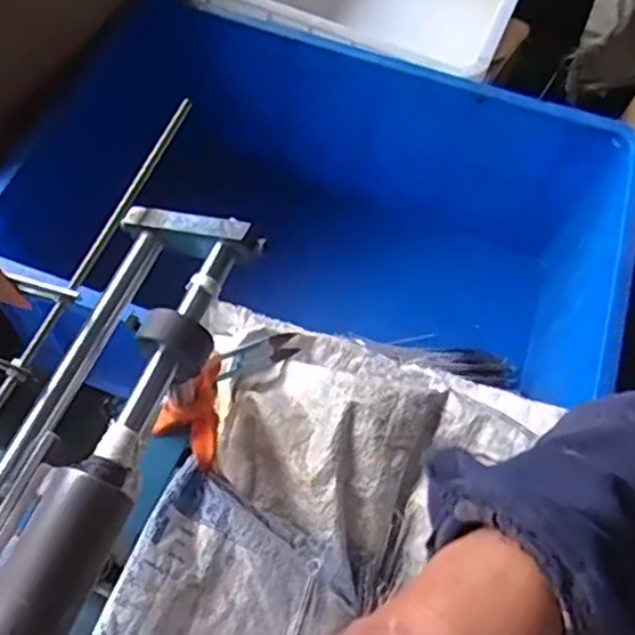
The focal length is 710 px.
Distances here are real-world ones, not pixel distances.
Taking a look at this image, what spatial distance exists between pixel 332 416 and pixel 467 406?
0.325ft

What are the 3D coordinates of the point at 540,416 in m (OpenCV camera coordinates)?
(0.191, 0.085, 0.619)

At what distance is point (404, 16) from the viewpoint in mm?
1323

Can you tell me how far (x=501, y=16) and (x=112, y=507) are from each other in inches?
45.41

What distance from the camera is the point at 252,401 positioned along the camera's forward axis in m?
0.515

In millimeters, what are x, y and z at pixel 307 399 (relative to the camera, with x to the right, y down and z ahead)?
(-8, 60, 522)

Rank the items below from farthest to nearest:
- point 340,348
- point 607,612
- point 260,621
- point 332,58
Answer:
point 332,58
point 340,348
point 260,621
point 607,612

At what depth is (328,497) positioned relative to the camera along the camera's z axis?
1.506 feet

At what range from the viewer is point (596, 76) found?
128.9cm

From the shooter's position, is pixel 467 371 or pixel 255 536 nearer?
pixel 255 536

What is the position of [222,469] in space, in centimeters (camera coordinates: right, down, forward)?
(-6.8, 10.9, 51.0)

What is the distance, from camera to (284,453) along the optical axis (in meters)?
0.483

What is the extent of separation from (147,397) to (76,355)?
70mm

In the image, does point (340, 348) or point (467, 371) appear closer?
point (340, 348)

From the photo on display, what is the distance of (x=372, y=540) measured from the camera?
464 millimetres

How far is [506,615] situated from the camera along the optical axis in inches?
8.39

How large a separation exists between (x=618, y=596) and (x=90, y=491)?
0.736ft

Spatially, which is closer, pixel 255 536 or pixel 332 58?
pixel 255 536

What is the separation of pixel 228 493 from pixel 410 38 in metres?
1.124

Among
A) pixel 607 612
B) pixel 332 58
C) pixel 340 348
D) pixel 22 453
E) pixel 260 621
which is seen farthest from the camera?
pixel 332 58

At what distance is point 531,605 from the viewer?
0.712 ft

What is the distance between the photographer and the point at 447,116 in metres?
0.842

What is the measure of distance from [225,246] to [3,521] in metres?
0.187
